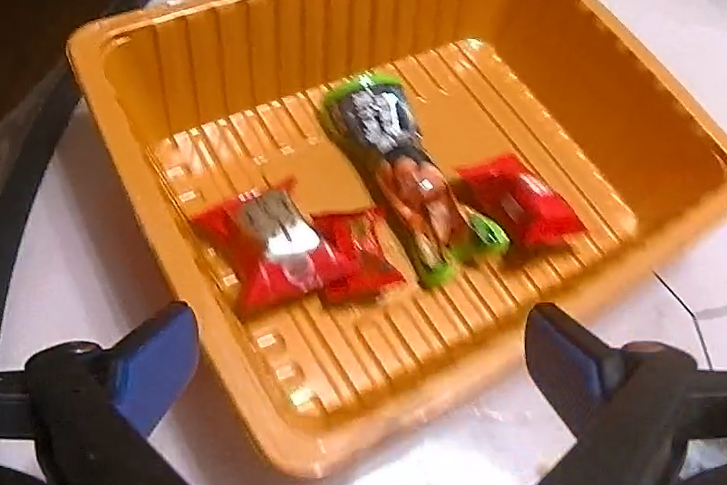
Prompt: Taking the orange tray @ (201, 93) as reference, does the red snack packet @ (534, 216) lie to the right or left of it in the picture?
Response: right

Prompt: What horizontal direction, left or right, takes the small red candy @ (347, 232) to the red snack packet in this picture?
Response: right

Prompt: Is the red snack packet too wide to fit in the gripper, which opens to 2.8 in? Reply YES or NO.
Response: NO

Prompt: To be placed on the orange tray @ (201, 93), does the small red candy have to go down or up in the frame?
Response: up

